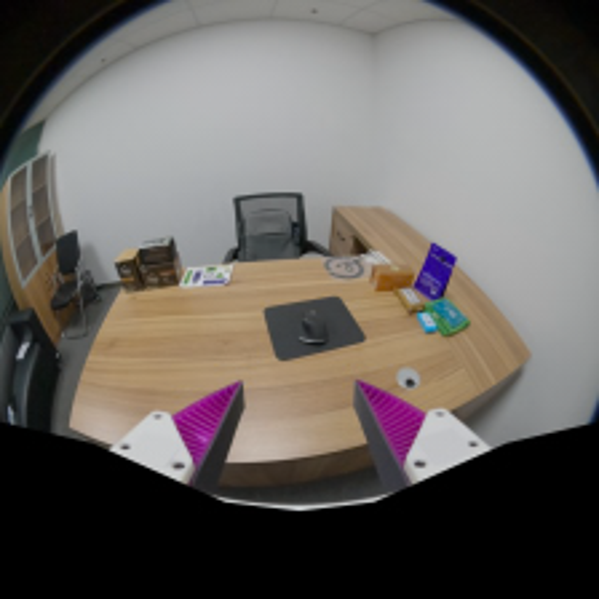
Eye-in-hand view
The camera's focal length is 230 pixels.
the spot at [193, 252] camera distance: 78 in
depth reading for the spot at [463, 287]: 35 in
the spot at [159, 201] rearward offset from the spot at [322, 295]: 33 in
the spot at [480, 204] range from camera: 32 in
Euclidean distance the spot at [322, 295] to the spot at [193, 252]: 65 in
